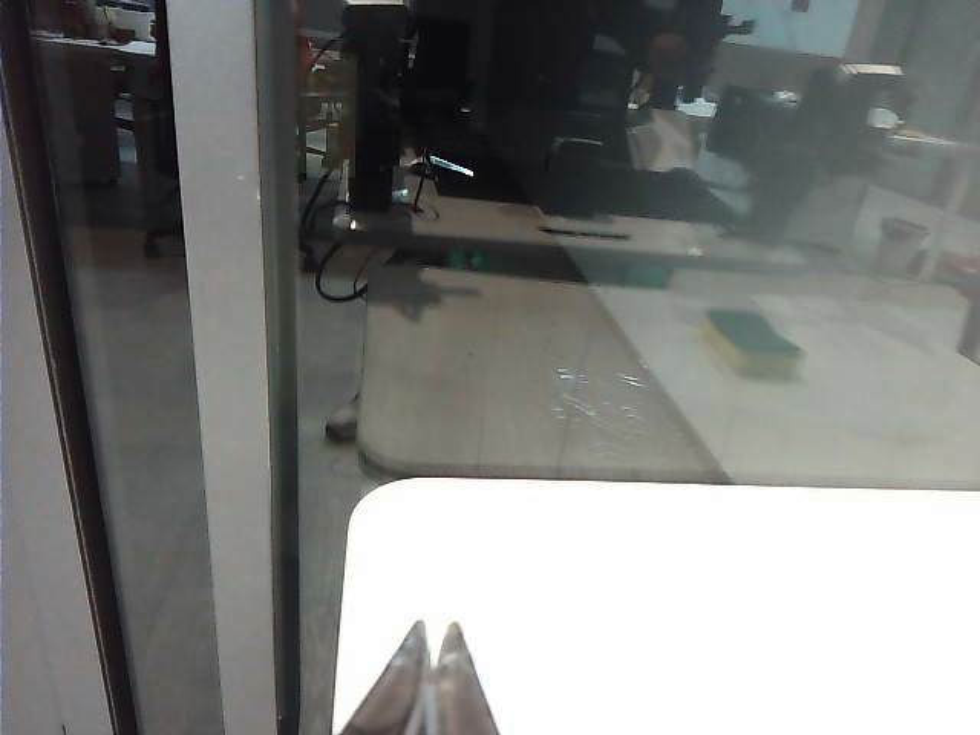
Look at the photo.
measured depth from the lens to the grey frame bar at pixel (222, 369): 36.0 cm
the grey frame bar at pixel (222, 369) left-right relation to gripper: left
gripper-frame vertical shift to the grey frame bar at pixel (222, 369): down: 9.5 cm
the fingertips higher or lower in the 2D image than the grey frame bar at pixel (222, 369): lower
